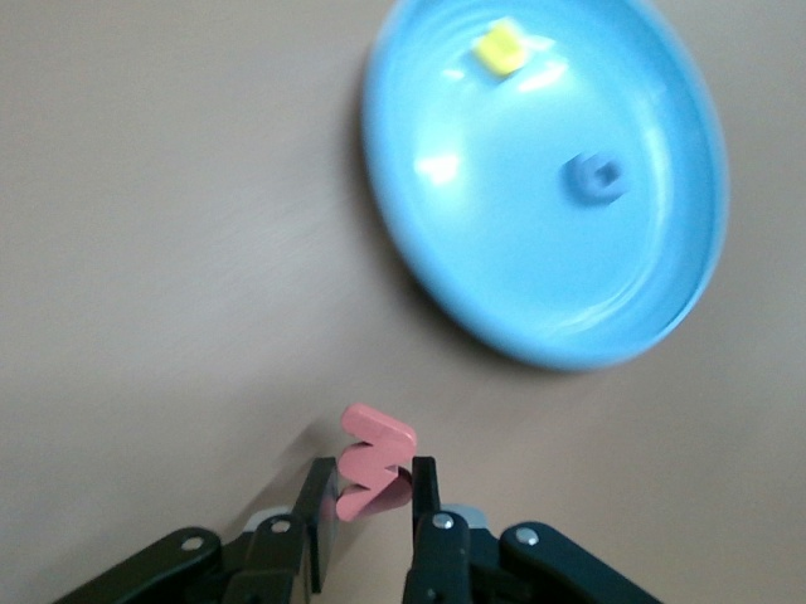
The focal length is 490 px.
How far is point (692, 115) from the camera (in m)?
0.265
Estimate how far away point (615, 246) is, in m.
0.252
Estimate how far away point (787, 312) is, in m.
0.308
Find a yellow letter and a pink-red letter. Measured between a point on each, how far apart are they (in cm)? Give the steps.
Yellow letter: at (500, 48), depth ≈ 23.5 cm
Pink-red letter: at (375, 457), depth ≈ 14.5 cm
Gap across the image ≈ 17.8 cm
Depth gap = 23.5 − 14.5 = 9.0 cm
Total distance = √(gap across the image² + depth gap²) = √(17.8² + 9.0²) = 19.9 cm
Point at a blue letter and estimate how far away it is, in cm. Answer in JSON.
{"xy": [595, 176], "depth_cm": 24.9}
